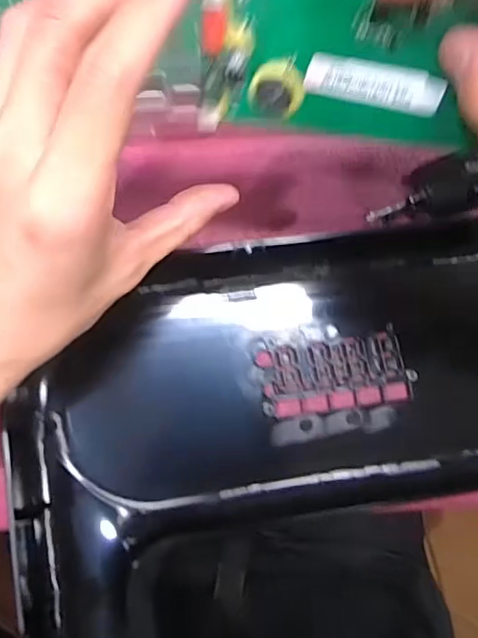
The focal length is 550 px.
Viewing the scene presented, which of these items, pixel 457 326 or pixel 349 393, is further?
pixel 457 326

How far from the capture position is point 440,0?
0.171 m

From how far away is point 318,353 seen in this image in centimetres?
31.3

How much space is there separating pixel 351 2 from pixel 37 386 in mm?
225

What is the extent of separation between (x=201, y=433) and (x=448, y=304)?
0.257 meters

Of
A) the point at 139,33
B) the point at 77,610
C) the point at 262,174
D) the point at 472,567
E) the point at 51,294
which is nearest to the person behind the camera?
the point at 139,33

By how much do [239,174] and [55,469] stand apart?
192 millimetres

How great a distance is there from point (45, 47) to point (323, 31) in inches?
3.60

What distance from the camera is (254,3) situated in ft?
0.585

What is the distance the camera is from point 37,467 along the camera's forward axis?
279 millimetres

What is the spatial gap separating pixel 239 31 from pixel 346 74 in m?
0.041

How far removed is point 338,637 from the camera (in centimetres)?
45.3

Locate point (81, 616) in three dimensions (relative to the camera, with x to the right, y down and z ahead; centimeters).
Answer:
(-7.9, 14.7, 27.7)

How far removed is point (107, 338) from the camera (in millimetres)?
309

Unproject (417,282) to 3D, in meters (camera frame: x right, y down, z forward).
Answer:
(0.127, -0.027, 0.391)

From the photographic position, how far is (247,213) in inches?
12.60

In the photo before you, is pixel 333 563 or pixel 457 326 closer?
pixel 457 326

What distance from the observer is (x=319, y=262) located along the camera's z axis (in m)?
0.313

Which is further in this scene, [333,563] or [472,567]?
[472,567]

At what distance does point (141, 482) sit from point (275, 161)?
1.076 feet

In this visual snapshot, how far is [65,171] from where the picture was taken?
0.156 m

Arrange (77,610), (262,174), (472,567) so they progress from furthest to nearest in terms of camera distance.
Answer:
(472,567), (262,174), (77,610)

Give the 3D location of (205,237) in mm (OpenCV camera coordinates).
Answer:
(-19, -48, 315)
